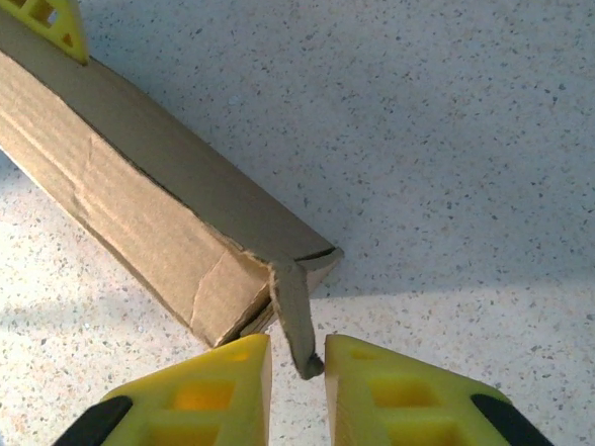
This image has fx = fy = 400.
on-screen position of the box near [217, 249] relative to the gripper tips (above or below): above
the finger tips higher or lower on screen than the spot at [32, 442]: higher
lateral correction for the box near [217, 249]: left
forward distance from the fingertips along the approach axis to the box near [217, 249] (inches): 1.4
